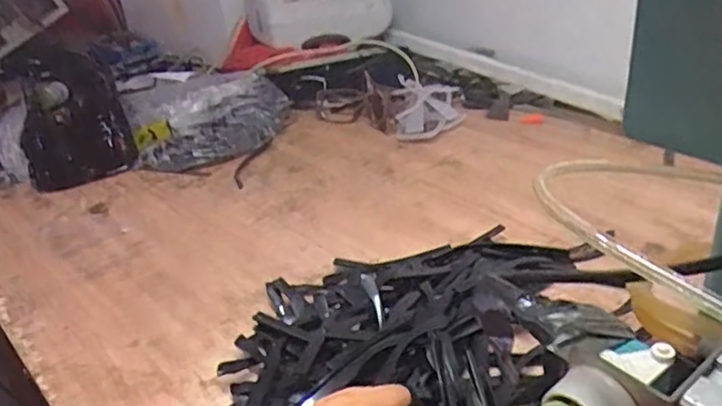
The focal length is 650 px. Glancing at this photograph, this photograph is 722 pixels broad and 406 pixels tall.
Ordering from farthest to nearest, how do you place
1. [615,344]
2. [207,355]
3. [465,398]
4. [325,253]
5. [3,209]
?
1. [3,209]
2. [325,253]
3. [207,355]
4. [465,398]
5. [615,344]

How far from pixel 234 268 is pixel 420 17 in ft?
2.414

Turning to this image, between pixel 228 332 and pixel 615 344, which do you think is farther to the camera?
pixel 228 332

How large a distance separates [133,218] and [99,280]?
0.499 feet

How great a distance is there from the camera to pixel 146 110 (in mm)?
1150

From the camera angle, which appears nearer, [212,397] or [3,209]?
[212,397]

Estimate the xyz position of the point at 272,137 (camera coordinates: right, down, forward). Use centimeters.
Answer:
(-15.3, -11.3, 112.9)

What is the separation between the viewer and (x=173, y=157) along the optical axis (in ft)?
3.438

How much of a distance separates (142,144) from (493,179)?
0.591 m

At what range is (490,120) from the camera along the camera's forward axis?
114.6 cm

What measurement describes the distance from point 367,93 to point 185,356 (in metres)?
0.702

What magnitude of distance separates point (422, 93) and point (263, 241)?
471mm

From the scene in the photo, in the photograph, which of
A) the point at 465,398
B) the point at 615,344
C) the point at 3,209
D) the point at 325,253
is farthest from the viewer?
the point at 3,209

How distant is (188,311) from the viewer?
2.369 feet

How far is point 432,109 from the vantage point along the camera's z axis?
3.732 feet

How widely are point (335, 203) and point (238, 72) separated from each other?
1.388 ft

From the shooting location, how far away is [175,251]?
84.0 cm

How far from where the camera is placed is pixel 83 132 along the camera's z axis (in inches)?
43.85

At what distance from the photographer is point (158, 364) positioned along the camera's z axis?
2.129 ft

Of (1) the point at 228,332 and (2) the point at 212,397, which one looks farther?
(1) the point at 228,332

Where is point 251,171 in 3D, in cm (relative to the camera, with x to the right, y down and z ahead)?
(-17.3, -5.0, 103.5)

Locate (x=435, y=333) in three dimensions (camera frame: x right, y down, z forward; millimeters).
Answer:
(69, 122, 608)

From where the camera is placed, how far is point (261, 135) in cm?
112.5
